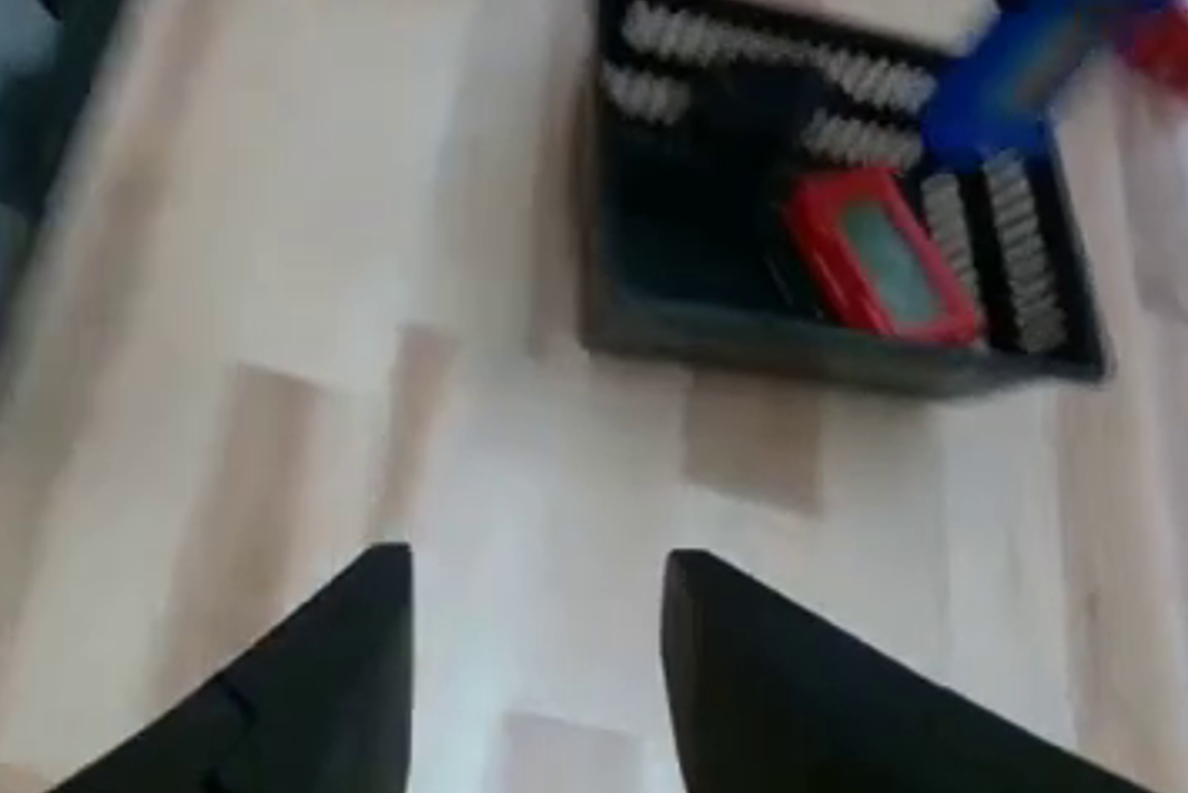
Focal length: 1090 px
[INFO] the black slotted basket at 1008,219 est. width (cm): 10.9
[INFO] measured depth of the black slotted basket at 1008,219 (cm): 33.9
